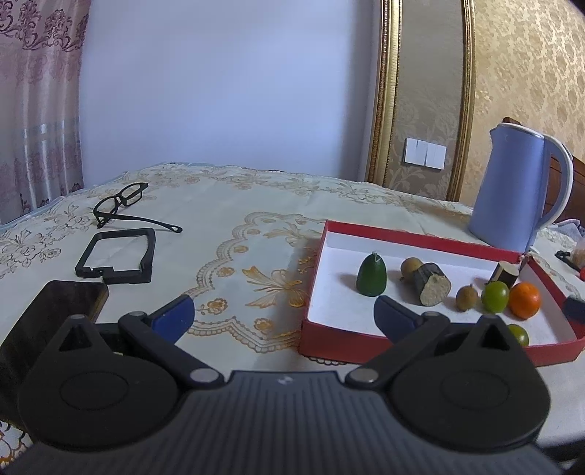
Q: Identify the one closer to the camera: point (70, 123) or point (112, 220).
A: point (112, 220)
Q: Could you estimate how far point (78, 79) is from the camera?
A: roughly 0.787 m
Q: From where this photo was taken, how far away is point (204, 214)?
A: roughly 0.410 m
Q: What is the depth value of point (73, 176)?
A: roughly 0.949 m
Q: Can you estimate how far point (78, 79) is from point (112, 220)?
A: roughly 1.005 m
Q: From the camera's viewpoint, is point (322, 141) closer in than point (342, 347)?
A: no
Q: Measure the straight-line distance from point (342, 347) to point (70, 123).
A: roughly 1.315 m
